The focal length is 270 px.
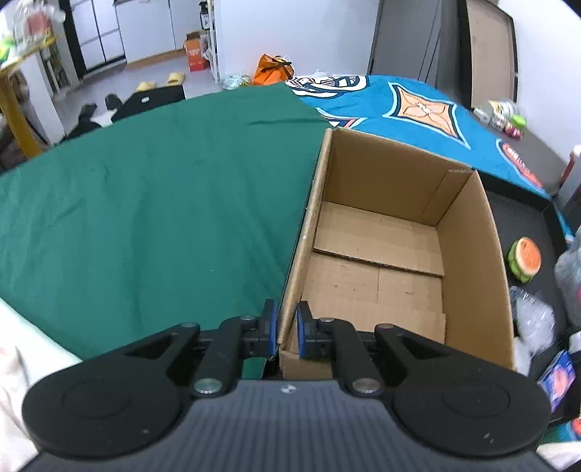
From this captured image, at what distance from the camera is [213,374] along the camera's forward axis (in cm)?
6.3

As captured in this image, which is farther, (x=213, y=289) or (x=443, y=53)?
(x=443, y=53)

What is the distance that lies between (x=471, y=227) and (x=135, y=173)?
0.426 meters

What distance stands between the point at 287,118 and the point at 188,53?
1.721 metres

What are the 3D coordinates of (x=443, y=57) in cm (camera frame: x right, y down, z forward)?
(43.6, -51.5, 52.9)

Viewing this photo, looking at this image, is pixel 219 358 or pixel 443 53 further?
pixel 443 53

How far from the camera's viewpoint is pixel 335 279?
0.235 meters

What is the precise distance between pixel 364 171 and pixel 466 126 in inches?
15.70

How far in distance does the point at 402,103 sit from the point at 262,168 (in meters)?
0.356

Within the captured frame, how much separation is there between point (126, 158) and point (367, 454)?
46.9cm

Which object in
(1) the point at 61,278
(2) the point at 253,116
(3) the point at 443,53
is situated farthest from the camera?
(3) the point at 443,53

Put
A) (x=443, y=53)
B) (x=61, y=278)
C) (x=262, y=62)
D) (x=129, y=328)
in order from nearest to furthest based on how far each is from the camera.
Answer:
(x=129, y=328)
(x=61, y=278)
(x=443, y=53)
(x=262, y=62)

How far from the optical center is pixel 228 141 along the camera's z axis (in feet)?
1.267

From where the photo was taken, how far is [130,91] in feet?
5.029

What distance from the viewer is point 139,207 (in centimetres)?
31.2

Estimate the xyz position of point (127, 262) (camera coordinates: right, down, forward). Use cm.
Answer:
(-17.9, 2.3, 26.5)

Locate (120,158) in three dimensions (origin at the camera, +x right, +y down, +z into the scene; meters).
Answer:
(-0.277, -0.139, 0.373)

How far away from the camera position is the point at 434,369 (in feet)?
0.197

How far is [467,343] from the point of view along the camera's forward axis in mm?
165

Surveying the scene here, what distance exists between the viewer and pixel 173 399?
51mm

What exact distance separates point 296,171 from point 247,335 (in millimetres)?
281

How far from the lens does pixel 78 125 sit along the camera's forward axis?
2.747ft

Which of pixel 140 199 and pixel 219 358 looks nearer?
pixel 219 358
